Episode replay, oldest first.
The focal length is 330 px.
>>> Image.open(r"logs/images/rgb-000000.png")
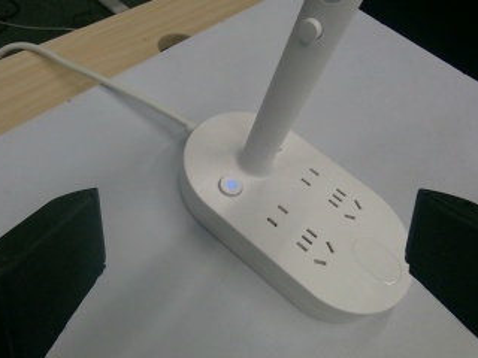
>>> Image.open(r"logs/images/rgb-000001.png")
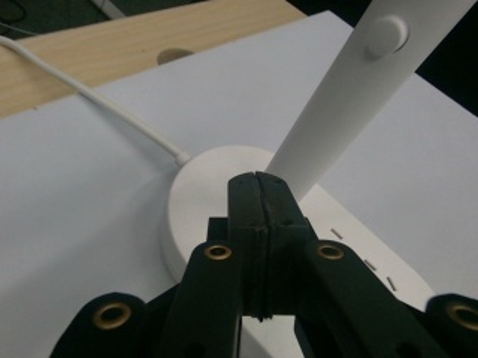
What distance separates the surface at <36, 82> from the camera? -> 0.25 m.
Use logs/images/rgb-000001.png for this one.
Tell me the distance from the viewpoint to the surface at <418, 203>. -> 0.27 m.
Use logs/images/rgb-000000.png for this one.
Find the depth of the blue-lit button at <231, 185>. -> 0.22 m.
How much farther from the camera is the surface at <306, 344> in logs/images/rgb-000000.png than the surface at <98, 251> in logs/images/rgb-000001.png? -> 0.04 m.
